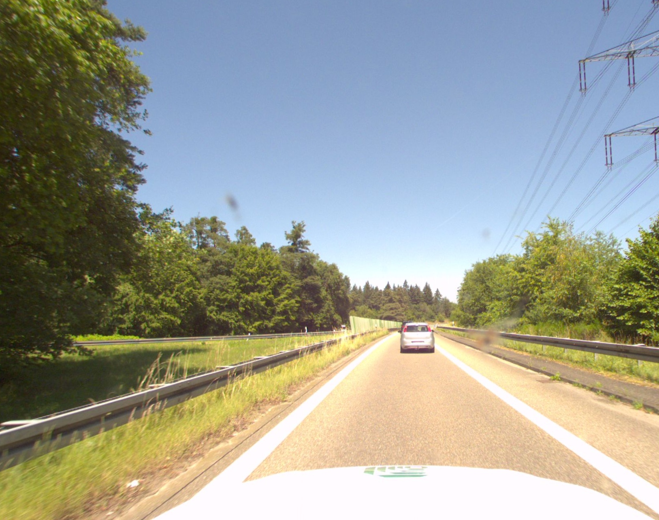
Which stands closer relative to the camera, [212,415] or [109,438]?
[109,438]

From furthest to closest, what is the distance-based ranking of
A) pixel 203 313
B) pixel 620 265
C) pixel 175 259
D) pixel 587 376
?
1. pixel 203 313
2. pixel 620 265
3. pixel 175 259
4. pixel 587 376

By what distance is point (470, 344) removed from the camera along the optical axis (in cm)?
2236

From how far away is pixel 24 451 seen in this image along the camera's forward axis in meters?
3.41

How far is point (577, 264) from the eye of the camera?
23.3 m

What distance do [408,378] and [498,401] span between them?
139 inches

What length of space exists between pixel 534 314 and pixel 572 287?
6444 mm

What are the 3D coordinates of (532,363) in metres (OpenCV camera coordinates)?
(6.29, 3.10, 11.06)

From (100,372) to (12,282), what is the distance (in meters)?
9.11

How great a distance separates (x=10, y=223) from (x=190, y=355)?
58.4 ft

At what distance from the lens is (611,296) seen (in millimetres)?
18598

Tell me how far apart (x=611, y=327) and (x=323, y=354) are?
19037 millimetres

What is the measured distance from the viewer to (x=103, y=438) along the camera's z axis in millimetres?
4430

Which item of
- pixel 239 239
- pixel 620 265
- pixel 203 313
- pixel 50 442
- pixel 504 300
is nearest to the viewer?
pixel 50 442

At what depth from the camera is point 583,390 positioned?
23.8ft

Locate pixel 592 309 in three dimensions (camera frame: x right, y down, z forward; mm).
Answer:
(15907, 2800, 21444)

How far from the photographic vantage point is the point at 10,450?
11.0 feet

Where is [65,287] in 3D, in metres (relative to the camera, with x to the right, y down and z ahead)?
(-6.53, 0.77, 11.09)

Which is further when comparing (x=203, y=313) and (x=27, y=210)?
(x=203, y=313)

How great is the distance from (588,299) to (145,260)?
23.8 m

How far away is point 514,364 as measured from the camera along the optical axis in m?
12.3

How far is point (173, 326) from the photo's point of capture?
2353 inches

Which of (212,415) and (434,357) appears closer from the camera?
(212,415)
